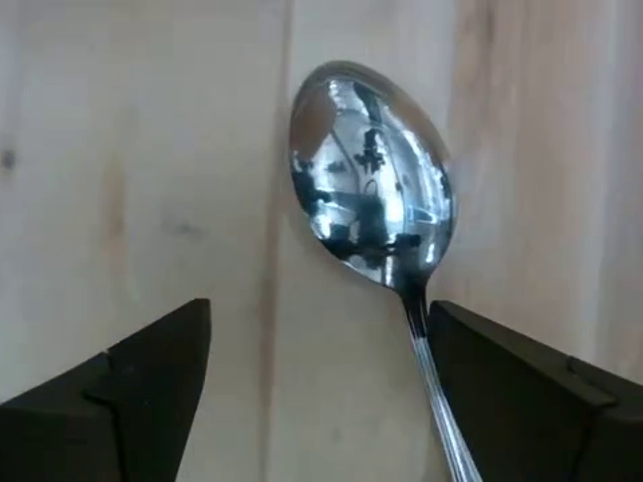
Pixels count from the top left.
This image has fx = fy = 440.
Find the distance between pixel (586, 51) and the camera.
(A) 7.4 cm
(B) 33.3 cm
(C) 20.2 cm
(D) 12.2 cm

D

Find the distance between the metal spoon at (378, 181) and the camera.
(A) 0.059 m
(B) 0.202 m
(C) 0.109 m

C

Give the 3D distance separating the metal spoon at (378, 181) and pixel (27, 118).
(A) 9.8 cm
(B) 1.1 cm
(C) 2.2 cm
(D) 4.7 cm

A

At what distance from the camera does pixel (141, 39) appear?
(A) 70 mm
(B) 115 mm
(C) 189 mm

B

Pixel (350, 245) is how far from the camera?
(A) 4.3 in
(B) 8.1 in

A

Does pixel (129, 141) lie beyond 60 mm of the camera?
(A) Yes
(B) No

A

